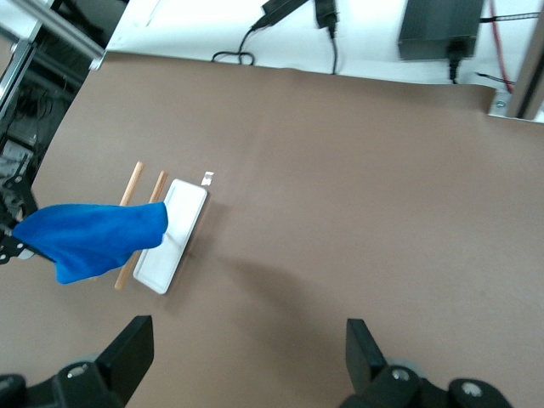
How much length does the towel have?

About 16.4 cm.

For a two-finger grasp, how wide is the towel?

About 9.8 cm.

